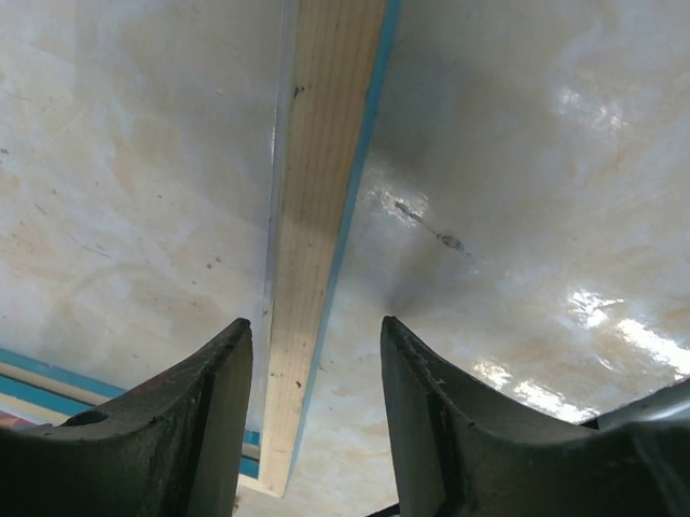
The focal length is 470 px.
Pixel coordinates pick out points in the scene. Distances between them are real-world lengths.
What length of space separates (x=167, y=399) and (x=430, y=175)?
0.08 metres

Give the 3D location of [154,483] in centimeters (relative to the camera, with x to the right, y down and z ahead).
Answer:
(-2.5, 3.0, 6.0)

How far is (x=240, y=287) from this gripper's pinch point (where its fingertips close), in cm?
3.2

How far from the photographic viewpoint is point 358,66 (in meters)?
0.10

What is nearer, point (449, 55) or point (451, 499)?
point (451, 499)

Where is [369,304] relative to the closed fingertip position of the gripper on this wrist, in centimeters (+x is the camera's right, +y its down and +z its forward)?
(1.7, -0.7, 0.3)

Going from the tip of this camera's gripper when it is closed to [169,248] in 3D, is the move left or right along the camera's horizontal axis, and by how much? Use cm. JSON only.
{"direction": "left", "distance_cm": 5.0}

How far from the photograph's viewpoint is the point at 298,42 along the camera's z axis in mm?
97

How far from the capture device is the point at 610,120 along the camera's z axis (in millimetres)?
98

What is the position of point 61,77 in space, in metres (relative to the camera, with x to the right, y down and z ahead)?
(-0.075, -0.048, 0.121)

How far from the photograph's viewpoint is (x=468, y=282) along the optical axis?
0.445ft

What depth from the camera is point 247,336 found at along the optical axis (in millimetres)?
130

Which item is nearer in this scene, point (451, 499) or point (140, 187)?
point (451, 499)

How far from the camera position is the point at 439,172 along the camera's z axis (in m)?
0.12

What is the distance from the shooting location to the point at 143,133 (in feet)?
0.42

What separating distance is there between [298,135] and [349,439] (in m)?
0.15

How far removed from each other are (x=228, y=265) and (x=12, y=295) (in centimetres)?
12.1

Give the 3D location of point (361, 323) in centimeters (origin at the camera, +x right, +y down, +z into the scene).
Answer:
(0.6, 2.2, 15.9)

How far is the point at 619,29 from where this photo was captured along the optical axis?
0.09 m

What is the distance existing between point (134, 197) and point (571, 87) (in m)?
0.12

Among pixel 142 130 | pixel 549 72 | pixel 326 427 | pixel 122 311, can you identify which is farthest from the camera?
pixel 326 427

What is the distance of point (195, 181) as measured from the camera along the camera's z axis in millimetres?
134

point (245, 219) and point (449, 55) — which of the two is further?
point (245, 219)

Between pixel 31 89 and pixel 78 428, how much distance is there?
10.8 cm

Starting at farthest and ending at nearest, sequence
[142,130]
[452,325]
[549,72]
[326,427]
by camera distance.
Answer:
[326,427] > [452,325] > [142,130] > [549,72]

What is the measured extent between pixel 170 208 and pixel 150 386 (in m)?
0.07

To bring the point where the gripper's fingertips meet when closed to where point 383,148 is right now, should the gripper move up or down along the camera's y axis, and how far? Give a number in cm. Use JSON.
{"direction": "up", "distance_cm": 4.8}
